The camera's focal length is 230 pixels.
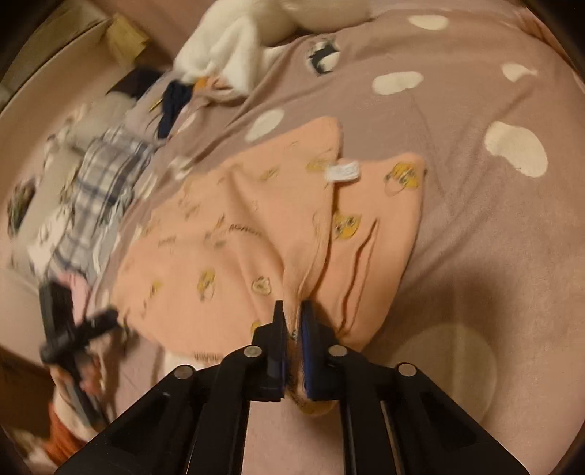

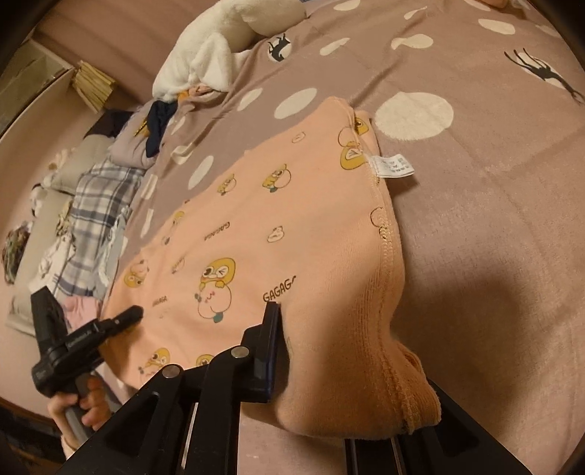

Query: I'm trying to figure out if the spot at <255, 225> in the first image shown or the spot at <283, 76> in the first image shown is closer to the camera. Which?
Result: spot at <255, 225> in the first image shown
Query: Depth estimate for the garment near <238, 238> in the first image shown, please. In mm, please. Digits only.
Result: 158
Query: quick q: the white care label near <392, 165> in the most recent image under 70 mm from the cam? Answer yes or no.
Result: no
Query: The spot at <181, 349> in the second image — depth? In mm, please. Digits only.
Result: 147
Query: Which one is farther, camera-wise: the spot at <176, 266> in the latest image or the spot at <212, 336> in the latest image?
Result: spot at <176, 266> in the latest image
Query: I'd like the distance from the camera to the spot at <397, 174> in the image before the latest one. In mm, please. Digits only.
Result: 131
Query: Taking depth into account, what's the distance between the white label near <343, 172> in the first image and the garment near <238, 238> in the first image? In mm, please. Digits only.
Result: 89
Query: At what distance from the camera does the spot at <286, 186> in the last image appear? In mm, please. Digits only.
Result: 150
